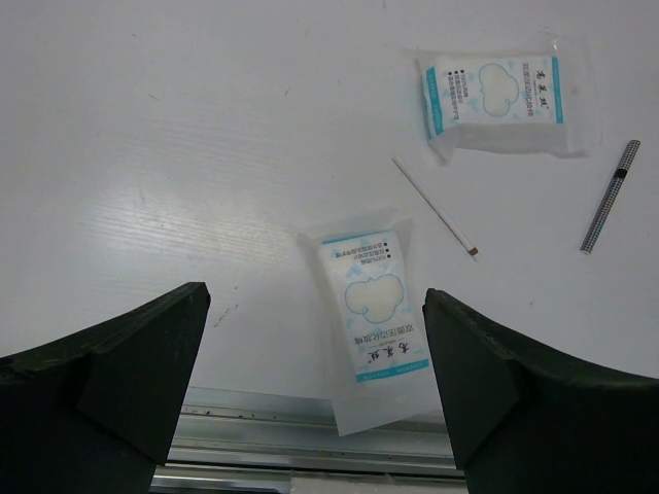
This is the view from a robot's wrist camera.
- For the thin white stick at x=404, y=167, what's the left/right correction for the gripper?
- 7cm to the right
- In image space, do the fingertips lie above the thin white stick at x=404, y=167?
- no
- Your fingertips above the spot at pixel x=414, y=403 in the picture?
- yes
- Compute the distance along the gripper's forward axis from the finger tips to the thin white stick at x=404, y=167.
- approx. 22cm
